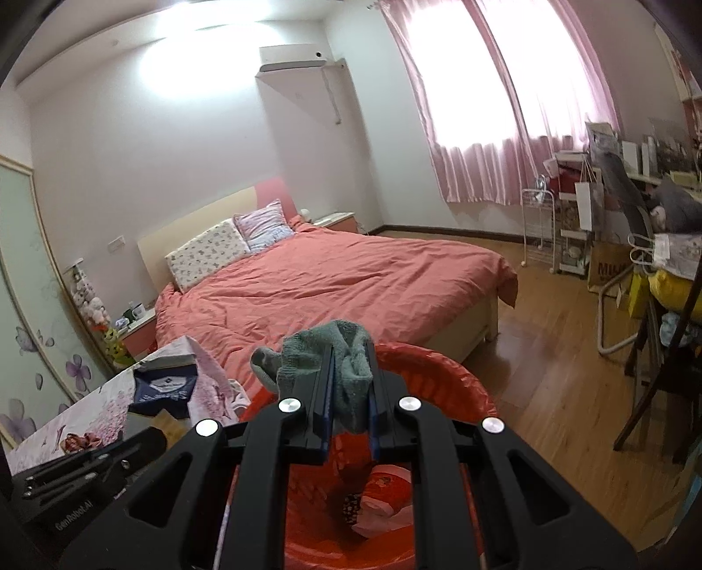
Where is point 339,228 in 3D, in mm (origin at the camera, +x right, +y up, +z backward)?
(-111, 527, -2463)

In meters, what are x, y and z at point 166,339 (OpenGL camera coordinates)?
(-0.978, -0.284, -1.167)

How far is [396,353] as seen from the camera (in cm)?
30.9

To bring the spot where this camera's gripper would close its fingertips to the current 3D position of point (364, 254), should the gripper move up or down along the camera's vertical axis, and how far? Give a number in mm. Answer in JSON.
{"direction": "up", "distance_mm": 197}

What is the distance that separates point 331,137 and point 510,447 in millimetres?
3092

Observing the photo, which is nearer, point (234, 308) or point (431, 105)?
point (234, 308)

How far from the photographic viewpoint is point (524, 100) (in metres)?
1.276

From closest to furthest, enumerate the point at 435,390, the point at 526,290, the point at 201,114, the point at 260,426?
the point at 260,426
the point at 435,390
the point at 526,290
the point at 201,114

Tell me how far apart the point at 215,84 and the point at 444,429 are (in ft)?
9.575

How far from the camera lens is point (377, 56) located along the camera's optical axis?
204.2 centimetres

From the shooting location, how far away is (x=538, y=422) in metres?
0.715

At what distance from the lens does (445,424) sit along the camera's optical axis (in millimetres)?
65

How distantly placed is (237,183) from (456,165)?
196.0 centimetres

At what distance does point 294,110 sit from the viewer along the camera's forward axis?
2.328 metres

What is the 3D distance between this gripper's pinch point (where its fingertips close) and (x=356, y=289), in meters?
0.918

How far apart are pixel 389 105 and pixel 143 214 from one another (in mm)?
2554

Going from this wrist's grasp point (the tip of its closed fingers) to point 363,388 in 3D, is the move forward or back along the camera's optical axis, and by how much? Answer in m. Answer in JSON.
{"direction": "back", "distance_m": 0.043}

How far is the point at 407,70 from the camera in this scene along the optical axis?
1862mm

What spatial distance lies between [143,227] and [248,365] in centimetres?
191.2

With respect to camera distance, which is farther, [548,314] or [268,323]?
[548,314]

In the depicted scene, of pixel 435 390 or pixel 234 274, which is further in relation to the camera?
pixel 234 274

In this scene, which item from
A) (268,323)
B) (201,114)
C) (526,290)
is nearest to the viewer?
(268,323)

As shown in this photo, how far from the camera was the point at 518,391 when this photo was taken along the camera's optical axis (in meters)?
0.874

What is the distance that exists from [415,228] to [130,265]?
2.883 m

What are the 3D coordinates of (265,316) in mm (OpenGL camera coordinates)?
(-351, -127, -1069)

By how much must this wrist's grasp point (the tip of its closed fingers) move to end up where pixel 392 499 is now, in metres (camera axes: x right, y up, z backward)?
(0.058, -0.272, -0.168)

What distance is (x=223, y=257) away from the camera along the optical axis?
6.422 ft
